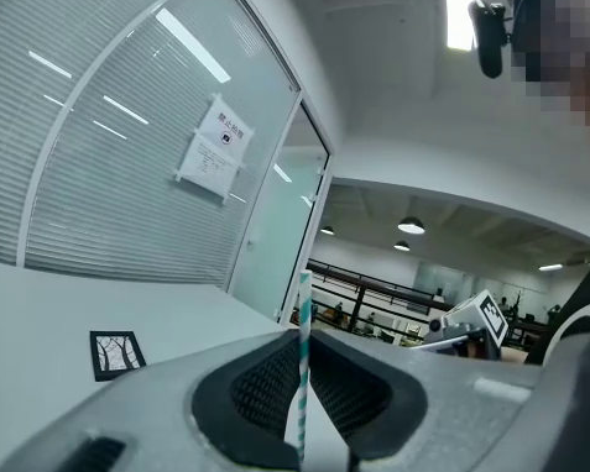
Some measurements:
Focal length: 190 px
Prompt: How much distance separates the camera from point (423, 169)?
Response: 5.8 feet

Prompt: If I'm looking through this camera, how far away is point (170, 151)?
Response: 2.3 feet

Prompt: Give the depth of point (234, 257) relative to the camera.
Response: 4.0 feet

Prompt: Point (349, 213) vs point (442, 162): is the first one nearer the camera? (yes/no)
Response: No

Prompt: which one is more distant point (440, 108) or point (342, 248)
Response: Point (342, 248)

